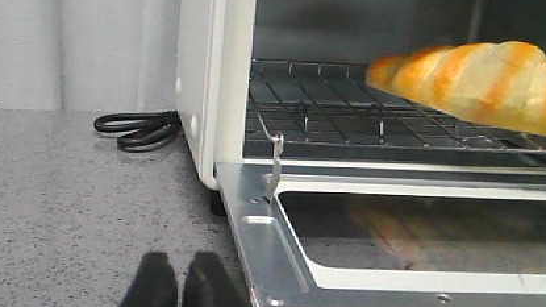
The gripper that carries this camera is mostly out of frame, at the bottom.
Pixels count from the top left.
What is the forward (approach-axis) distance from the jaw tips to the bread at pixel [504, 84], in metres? approx. 0.284 metres
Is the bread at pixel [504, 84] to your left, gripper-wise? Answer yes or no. no
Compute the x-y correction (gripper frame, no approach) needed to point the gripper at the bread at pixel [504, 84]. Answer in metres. right 0.203 metres / down 0.052 metres
